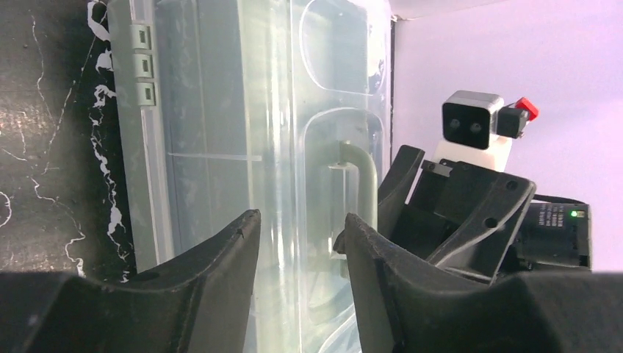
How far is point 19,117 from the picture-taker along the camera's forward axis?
0.850ft

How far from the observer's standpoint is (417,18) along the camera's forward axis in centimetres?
84.1

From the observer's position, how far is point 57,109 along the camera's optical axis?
0.28m

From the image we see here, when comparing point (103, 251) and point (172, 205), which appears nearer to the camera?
point (172, 205)

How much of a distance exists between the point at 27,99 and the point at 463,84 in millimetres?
849

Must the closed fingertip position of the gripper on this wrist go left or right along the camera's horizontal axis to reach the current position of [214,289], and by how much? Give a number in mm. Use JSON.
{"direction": "left", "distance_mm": 20}

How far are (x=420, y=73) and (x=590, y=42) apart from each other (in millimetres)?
347

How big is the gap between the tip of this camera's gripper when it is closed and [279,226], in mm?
73

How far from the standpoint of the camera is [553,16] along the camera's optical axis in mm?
679

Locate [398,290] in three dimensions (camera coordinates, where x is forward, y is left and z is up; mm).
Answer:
(67, -20, -23)

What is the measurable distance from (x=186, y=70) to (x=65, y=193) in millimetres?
177

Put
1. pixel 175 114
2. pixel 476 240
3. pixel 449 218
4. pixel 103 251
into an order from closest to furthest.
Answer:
pixel 476 240 < pixel 175 114 < pixel 449 218 < pixel 103 251

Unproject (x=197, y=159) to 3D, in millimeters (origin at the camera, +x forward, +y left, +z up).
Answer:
(231, 78, 14)

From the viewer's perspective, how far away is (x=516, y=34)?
72.3 cm

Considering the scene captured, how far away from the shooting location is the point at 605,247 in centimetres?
67.9

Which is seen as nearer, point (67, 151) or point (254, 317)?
point (254, 317)

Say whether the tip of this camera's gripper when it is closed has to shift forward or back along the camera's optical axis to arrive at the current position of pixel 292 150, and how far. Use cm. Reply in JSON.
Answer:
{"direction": "forward", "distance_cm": 6.9}

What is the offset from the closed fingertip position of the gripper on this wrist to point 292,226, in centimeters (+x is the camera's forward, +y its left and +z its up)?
(7.8, 0.7, -1.5)

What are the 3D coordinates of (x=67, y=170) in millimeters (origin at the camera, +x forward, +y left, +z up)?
(289, 220, 9)

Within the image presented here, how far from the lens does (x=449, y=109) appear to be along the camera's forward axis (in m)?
0.27

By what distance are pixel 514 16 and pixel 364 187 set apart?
0.75 metres

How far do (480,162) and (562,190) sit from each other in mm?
618

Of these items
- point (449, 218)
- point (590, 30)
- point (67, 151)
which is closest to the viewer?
point (449, 218)

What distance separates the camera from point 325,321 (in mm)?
267

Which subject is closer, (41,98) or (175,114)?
(175,114)

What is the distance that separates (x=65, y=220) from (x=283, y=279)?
0.22m

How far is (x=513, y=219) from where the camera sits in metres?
0.23
